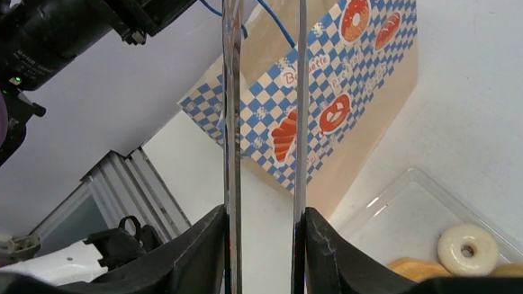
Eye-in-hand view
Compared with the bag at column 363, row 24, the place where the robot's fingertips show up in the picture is lower.
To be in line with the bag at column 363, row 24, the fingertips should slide 0.092 meters right.
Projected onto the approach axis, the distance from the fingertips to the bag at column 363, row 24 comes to 0.278 meters.
